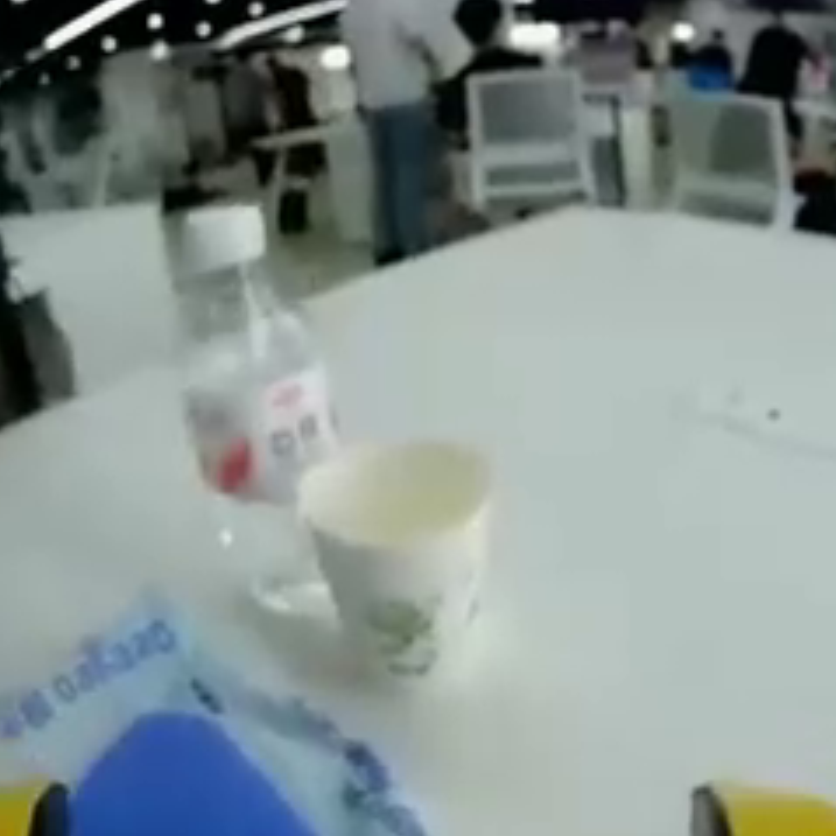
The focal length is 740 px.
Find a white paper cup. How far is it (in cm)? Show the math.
Position in the image: (393, 512)
Edges: (395, 445), (395, 673)
Apparent size = 673 - 445 = 228 px
Real size ≈ 8.7 cm
Depth = focal length · real size / apparent size = 740 · 8.7 / 228 = 28.2 cm
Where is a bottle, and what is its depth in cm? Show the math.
Position in the image: (260, 400)
Edges: (186, 412), (329, 403)
Apparent size = √((329 - 186)² + (412 - 403)²) = 143 px
Real size ≈ 5.8 cm
Depth = focal length · real size / apparent size = 740 · 5.8 / 143 = 30.0 cm
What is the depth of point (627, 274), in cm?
73.7
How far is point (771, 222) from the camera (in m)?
2.073
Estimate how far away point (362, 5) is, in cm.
305.8
